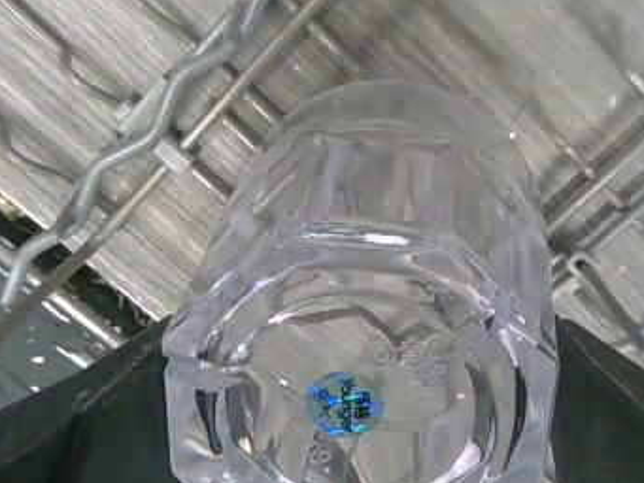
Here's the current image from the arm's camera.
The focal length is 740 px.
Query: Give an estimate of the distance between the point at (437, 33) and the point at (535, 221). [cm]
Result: Looks like 9.2 centimetres.
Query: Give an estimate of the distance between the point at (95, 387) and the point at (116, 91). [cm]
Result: Looks like 14.4 centimetres.
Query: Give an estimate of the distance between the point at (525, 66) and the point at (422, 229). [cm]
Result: Looks like 12.5 centimetres.
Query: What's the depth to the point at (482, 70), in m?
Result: It's about 0.224 metres away.
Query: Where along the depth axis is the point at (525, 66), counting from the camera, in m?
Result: Approximately 0.223 metres.
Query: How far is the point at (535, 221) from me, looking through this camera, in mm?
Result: It's roughly 150 millimetres from the lens.
